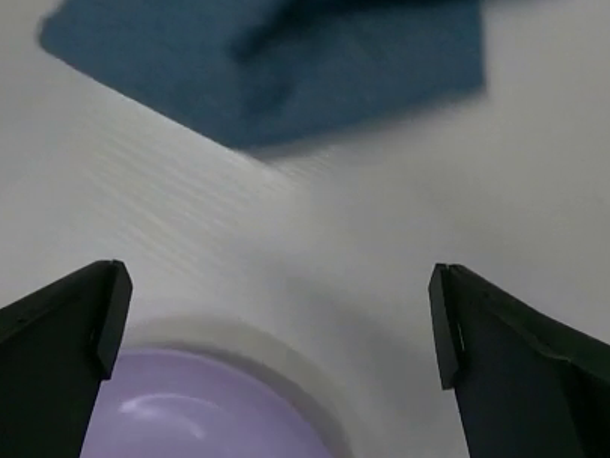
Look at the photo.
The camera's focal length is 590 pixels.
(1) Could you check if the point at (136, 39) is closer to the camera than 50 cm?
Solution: Yes.
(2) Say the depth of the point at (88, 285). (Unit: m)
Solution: About 0.132 m.
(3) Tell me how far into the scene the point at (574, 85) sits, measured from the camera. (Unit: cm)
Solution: About 28.1 cm.
